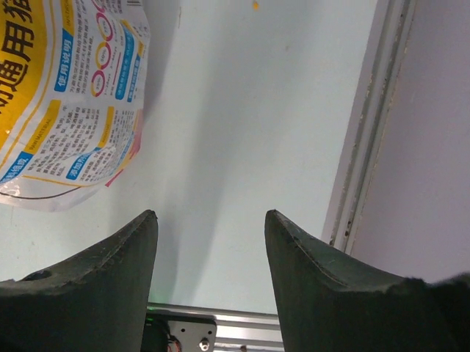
forward distance from fingertips along the gripper's axis to the frame rail at (367, 125): 26 cm
the frame rail at (367, 125) lateral position vs fingertips: right: 23 cm
